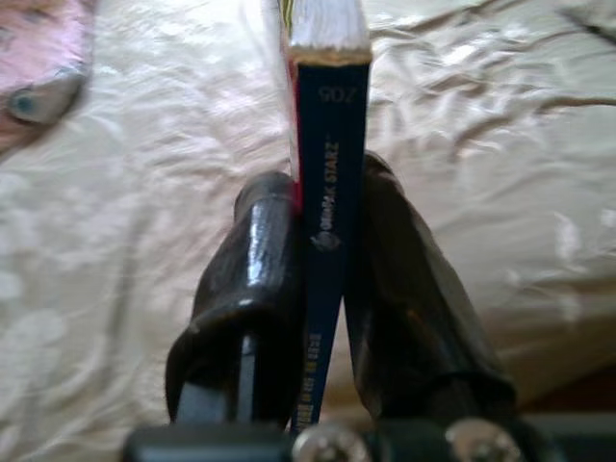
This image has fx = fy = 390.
Measured from the camera, the spot at <254, 121> is 61.9 cm away.
The distance between the lens and the spot at <157, 293> is 44.3 cm.
From the viewpoint of this photo, the spot at <114, 131> is 63.6 cm away.
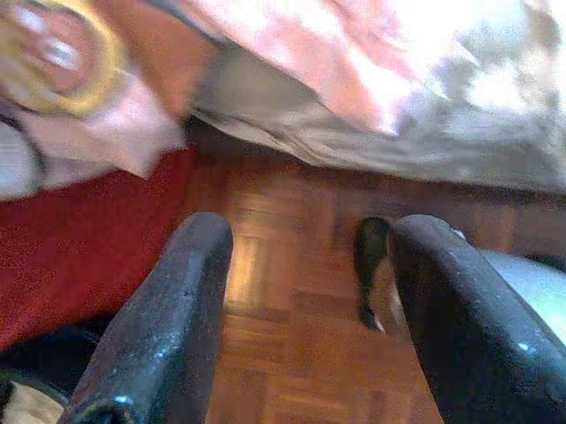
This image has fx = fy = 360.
Measured from the camera, the spot at <206, 399> is 7.4 cm away.
The distance between the lens and the spot at <114, 229> is 46.1 cm.
From the viewpoint of this photo, the spot at <279, 125> is 35.4 cm away.
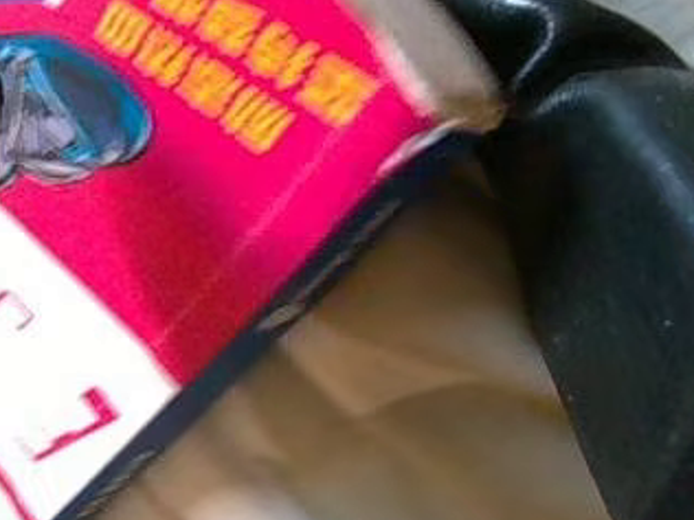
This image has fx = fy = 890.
Measured from the camera, the spot at <319, 20> is 8.2 cm away.
The distance between the lens and the spot at <297, 238> is 9.2 cm.
From the viewpoint of this photo, the spot at <275, 139> is 9.0 cm away.
